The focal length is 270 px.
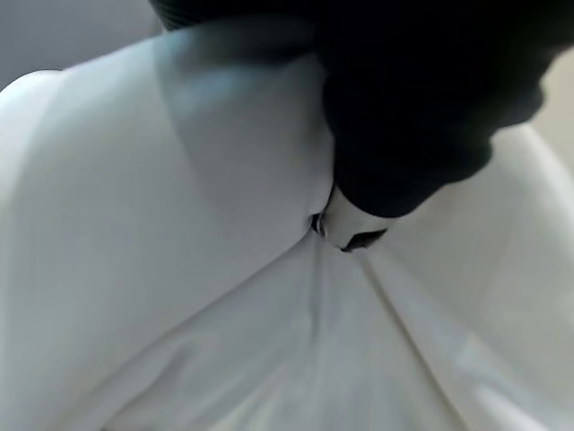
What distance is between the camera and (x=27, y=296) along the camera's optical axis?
0.083 m

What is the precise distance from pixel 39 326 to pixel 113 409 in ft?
0.138

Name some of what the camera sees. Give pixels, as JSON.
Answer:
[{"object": "white duvet", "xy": [225, 297]}]

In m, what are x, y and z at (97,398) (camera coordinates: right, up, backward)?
(-0.073, -0.065, -0.101)

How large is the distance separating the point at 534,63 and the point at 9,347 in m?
0.212

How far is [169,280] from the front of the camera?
113 mm

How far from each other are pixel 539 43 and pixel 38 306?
17.2cm

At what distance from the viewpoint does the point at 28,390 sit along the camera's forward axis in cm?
9.2

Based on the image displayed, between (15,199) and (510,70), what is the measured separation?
6.34 inches

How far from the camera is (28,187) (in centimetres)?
10.0

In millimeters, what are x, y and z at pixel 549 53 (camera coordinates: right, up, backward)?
(75, 50, -79)

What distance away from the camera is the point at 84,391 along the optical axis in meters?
0.097

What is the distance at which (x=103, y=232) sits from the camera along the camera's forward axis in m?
0.116

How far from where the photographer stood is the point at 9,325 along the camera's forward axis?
10.5cm

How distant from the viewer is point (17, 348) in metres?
0.113

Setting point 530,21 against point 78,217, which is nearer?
point 530,21
